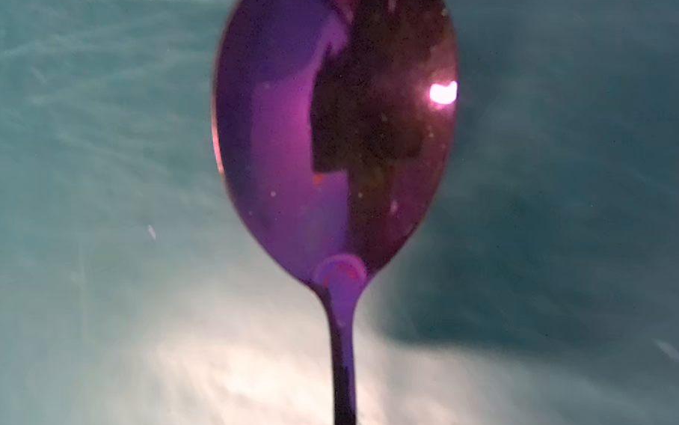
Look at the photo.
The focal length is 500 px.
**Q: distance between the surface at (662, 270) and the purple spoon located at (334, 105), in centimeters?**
7

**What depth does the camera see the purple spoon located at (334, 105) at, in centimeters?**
8

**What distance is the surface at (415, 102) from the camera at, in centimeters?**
8

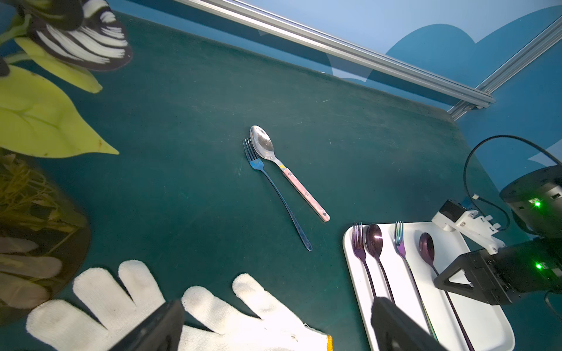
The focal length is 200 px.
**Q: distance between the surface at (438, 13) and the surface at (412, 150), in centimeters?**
34

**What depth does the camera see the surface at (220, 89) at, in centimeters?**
40

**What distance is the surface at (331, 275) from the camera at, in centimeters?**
30

